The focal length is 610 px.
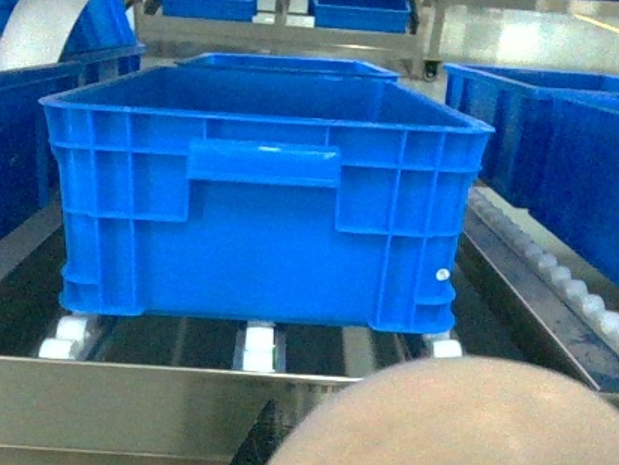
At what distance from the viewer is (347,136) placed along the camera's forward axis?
412 mm

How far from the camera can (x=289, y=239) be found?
1.449ft

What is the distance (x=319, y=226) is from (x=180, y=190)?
0.103 metres

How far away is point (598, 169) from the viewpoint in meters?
0.681

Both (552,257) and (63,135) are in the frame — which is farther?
(552,257)

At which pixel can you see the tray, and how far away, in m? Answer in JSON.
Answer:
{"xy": [274, 248], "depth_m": 0.444}

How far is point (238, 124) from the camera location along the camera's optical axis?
0.406 meters

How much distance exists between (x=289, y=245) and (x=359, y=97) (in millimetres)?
413

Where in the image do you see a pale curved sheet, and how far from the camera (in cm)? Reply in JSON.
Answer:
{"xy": [50, 18], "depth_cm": 74.9}

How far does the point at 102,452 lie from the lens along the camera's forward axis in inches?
15.50

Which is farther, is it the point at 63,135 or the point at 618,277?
the point at 618,277

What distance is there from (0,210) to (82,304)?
6.49 inches

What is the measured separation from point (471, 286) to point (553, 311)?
0.436 feet

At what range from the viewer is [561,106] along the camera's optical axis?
768 millimetres

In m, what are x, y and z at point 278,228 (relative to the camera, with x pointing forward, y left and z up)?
(0.438, 0.023, 0.003)

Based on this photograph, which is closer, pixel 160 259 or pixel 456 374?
pixel 456 374

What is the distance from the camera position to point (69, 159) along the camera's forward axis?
0.413m

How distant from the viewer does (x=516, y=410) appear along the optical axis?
8.5cm

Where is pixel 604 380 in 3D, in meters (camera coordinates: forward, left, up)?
(0.412, -0.202, -0.102)
